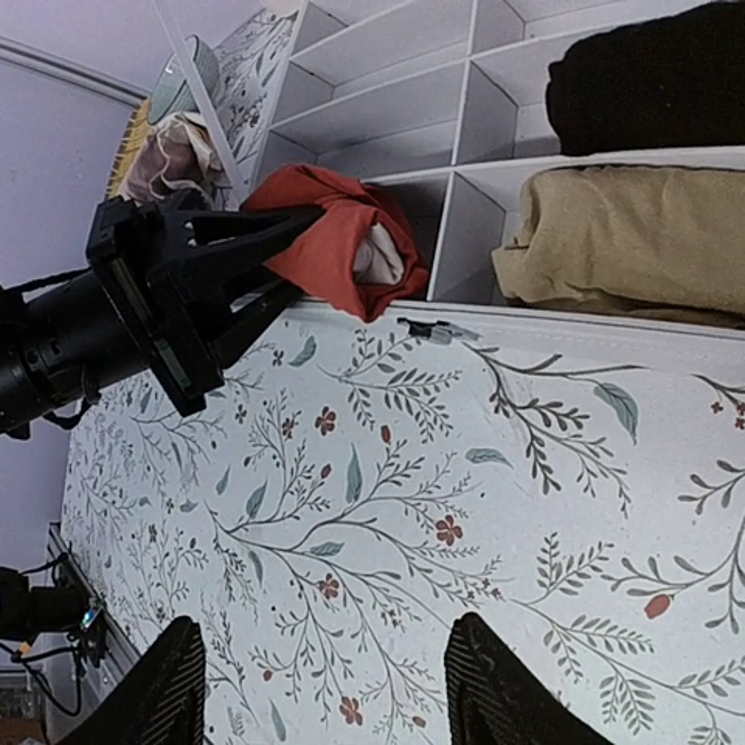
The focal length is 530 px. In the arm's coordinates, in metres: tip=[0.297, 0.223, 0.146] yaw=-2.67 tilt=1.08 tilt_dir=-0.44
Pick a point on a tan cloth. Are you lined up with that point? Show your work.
Tan cloth: at (672, 244)
Spot straight below the gripper: (585, 572)
Error right in the image ≈ 0.065 m
Error up in the image ≈ 0.093 m
Image right, in the arm's axes = (cos(yaw), sin(yaw)) = (cos(-2.67), sin(-2.67)) = (-0.891, -0.454)
Image up, in the arm's axes = (-sin(yaw), cos(yaw)) = (0.454, -0.891)
Move = error right × image right + error up × image up = 0.065 × (-0.891, -0.454) + 0.093 × (0.454, -0.891) = (-0.016, -0.112) m
Target = tip + move = (0.297, 0.223) + (-0.016, -0.112) = (0.281, 0.111) m
Distance to move = √((-0.016)² + (-0.112)²) = 0.113 m
Lined up (within 0.02 m)? 0.113 ≥ 0.02, so no
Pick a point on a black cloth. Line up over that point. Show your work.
Black cloth: at (710, 76)
Spot straight below the gripper: (585, 572)
Error right in the image ≈ 0.100 m
Error up in the image ≈ 0.137 m
Image right, in the arm's axes = (cos(yaw), sin(yaw)) = (cos(-2.67), sin(-2.67)) = (-0.891, -0.454)
Image up, in the arm's axes = (-sin(yaw), cos(yaw)) = (0.454, -0.891)
Move = error right × image right + error up × image up = 0.100 × (-0.891, -0.454) + 0.137 × (0.454, -0.891) = (-0.027, -0.167) m
Target = tip + move = (0.297, 0.223) + (-0.027, -0.167) = (0.270, 0.056) m
Distance to move = √((-0.027)² + (-0.167)²) = 0.169 m
Lined up before the move (within 0.02 m)? 0.169 ≥ 0.02, so no
